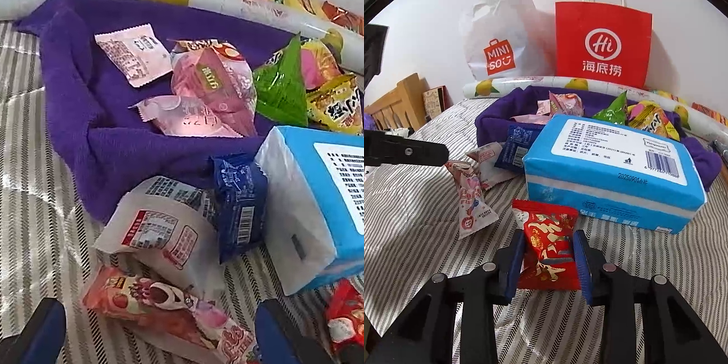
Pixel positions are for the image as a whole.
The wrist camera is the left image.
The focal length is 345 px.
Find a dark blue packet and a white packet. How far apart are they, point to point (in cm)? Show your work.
Dark blue packet: at (238, 203), depth ~ 17.7 cm
White packet: at (160, 228), depth ~ 17.0 cm
Difference across the image ~ 4.3 cm
Depth difference = 17.7 - 17.0 = 0.7 cm
Distance = sqrt(difference across the image**2 + depth difference**2) = sqrt(4.3**2 + 0.7**2) = 4.4 cm
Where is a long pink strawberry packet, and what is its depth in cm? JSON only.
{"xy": [166, 319], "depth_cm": 15.0}
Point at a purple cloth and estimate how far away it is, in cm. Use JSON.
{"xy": [88, 96], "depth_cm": 19.0}
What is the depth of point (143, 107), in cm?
20.9
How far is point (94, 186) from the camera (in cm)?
18.0
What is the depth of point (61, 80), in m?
0.19
